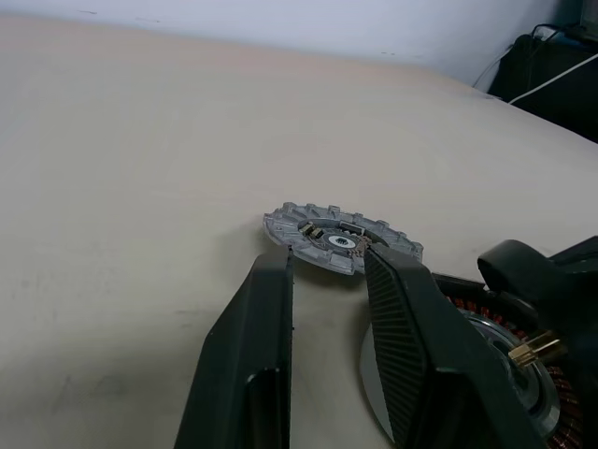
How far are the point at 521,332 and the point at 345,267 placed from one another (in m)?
0.085

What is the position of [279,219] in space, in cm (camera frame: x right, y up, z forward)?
(-0.9, 0.4, 19.7)

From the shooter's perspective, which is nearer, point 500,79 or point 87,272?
point 87,272

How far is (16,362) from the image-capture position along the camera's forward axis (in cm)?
13.1

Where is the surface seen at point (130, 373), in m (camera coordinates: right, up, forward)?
(-0.062, -0.054, 0.136)

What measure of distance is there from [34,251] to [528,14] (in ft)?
3.946

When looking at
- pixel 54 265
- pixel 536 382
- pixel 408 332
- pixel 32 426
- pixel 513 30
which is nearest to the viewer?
pixel 408 332

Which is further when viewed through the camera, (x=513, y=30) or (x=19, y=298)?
(x=513, y=30)

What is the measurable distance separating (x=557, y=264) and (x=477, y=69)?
3.440 ft

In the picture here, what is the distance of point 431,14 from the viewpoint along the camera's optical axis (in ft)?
2.763

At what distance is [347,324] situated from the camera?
178 millimetres

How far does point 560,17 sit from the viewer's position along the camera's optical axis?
994 mm

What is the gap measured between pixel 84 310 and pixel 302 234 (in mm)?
105

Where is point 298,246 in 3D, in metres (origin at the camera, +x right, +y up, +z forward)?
(0.000, -0.009, 0.172)

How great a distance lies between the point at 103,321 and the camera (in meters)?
0.151

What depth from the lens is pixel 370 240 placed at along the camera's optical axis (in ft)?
0.690

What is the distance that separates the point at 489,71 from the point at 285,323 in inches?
45.85

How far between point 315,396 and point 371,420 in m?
0.022

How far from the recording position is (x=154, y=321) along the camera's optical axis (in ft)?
0.516

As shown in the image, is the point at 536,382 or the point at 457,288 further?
the point at 457,288

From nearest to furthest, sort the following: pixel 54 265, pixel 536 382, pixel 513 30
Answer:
pixel 536 382 < pixel 54 265 < pixel 513 30

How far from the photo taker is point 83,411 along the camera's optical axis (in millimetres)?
122

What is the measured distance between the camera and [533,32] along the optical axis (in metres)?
0.982
